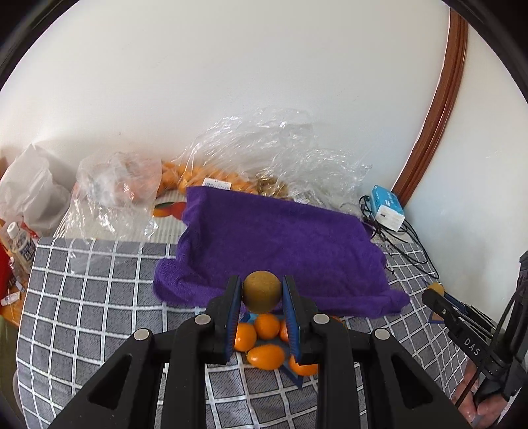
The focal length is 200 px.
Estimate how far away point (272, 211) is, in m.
0.384
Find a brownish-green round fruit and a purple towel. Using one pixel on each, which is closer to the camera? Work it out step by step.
Brownish-green round fruit: at (261, 288), depth ≈ 10.8 cm
Purple towel: at (237, 233), depth ≈ 33.8 cm
Depths: 10.8 < 33.8
Answer: brownish-green round fruit
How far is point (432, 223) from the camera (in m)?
0.496
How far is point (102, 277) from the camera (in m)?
0.211
